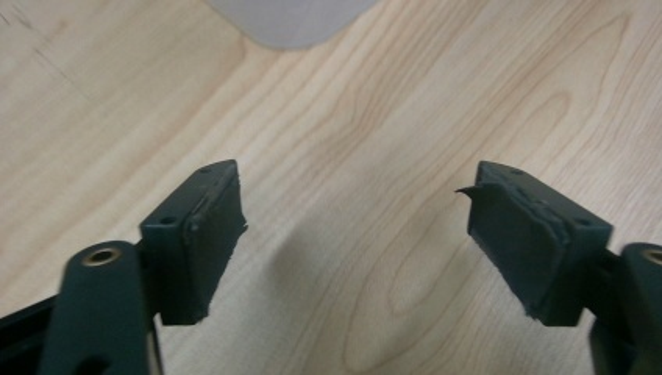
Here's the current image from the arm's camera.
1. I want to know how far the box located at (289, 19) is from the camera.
about 161 mm
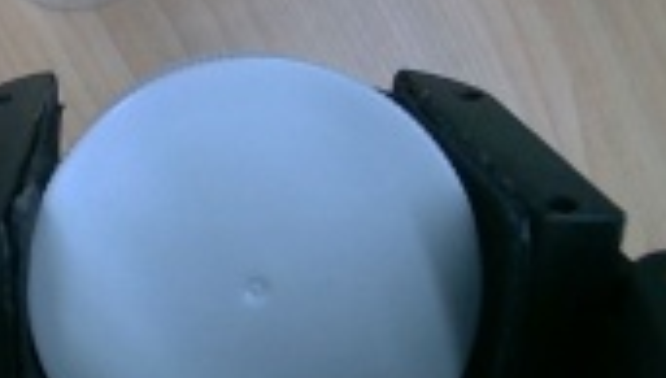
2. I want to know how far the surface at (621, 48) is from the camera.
about 327 mm
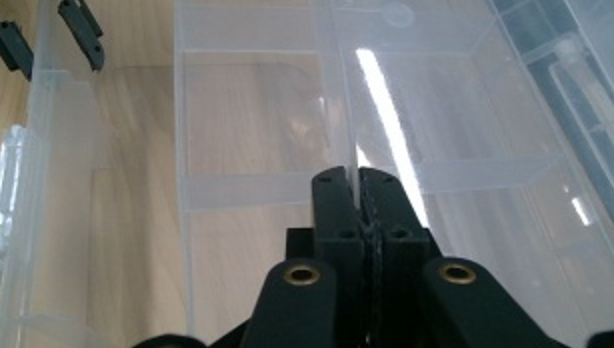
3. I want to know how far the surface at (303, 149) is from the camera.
about 341 mm
